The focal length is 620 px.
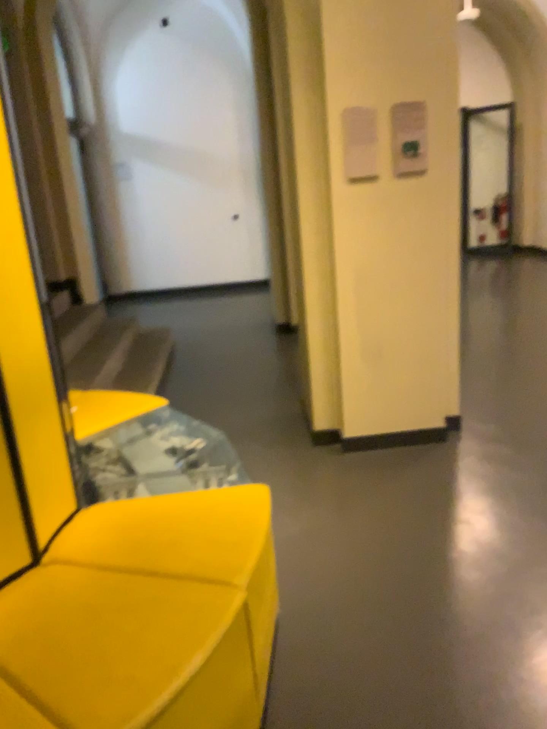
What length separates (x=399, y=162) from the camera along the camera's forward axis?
2873 millimetres

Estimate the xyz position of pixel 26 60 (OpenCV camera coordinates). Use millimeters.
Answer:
(-712, -857, 1776)

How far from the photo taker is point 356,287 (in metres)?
3.06

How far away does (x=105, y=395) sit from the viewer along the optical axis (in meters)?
2.85

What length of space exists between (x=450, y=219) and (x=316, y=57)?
99 centimetres

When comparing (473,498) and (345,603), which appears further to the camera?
(473,498)

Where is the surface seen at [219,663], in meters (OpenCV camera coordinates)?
(-0.12, 0.68, 1.36)

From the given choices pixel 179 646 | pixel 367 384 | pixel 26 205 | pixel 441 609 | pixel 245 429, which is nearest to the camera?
pixel 179 646

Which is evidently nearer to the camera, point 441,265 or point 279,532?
point 279,532

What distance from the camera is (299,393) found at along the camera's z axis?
4.14 meters

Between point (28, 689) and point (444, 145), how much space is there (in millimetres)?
2668

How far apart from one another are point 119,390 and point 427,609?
8.37ft

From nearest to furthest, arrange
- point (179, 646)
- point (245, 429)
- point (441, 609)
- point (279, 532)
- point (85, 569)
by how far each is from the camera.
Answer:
point (179, 646) → point (85, 569) → point (441, 609) → point (279, 532) → point (245, 429)

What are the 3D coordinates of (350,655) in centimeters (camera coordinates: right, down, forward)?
(24, 91, 188)

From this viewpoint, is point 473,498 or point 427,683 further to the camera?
point 473,498

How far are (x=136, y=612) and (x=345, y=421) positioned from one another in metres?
2.07

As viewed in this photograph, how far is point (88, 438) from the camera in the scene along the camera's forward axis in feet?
7.62

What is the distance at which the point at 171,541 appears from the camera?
166 centimetres

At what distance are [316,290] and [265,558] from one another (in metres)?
1.87

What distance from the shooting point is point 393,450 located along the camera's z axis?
322 centimetres

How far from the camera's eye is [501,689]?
1716 mm

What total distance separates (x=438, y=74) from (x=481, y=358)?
225 cm

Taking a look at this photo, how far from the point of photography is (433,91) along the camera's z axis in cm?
280
